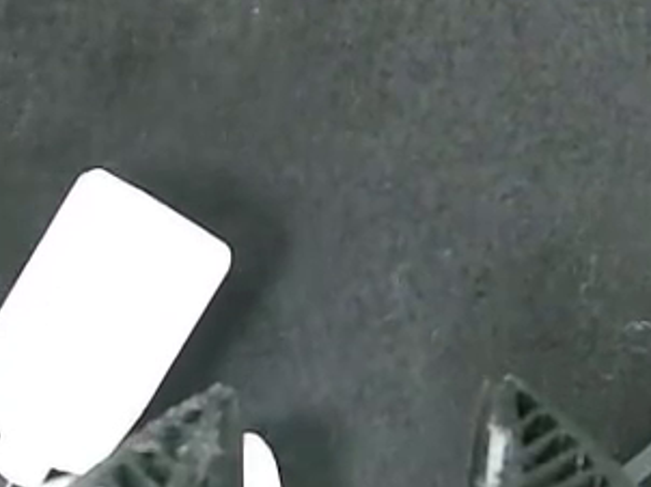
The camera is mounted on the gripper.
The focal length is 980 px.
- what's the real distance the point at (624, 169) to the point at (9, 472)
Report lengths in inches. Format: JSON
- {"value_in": 5.1}
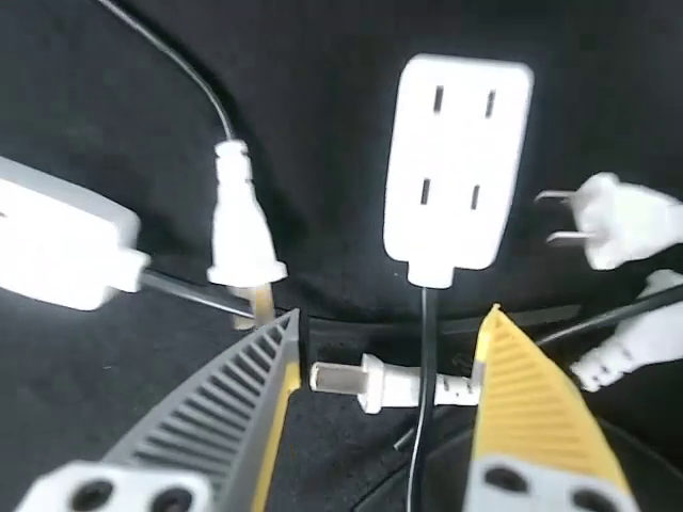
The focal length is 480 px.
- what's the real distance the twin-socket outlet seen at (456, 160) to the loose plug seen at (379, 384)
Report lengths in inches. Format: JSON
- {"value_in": 2.7}
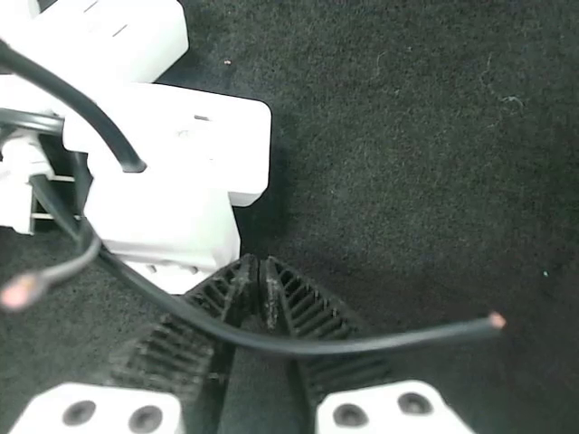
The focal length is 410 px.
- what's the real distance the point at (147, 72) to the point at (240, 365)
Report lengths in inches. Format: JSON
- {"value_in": 3.8}
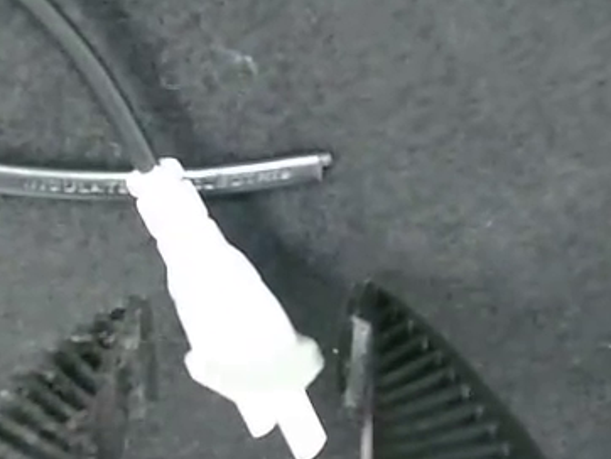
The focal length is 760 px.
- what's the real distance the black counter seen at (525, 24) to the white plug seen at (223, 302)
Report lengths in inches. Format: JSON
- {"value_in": 2.3}
